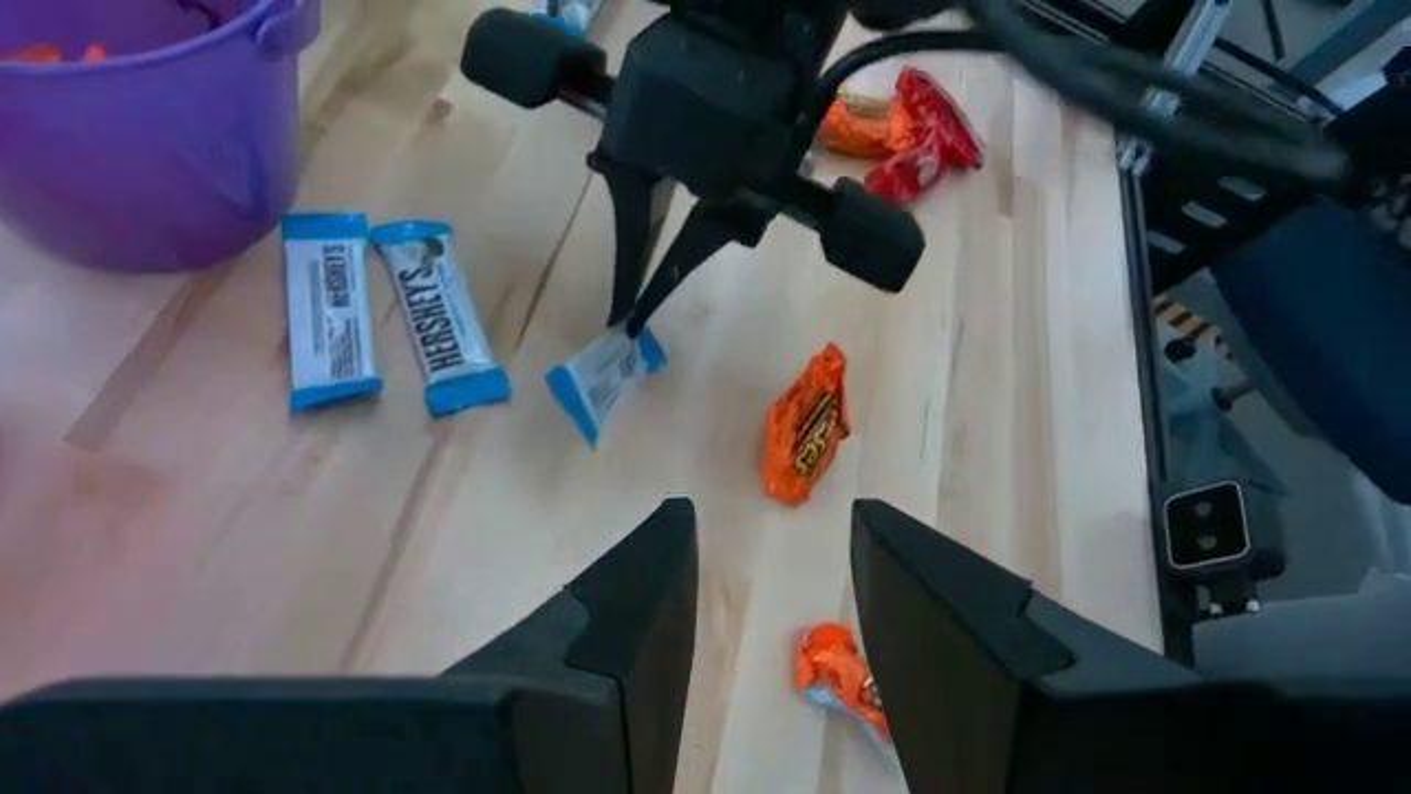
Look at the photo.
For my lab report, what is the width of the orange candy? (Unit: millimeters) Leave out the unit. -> 37
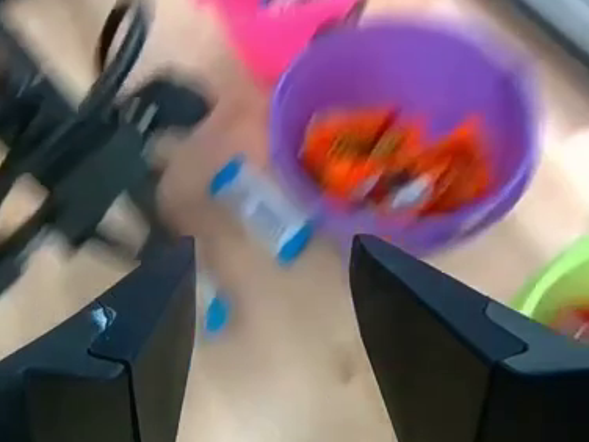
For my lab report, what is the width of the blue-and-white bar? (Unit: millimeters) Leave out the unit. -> 38
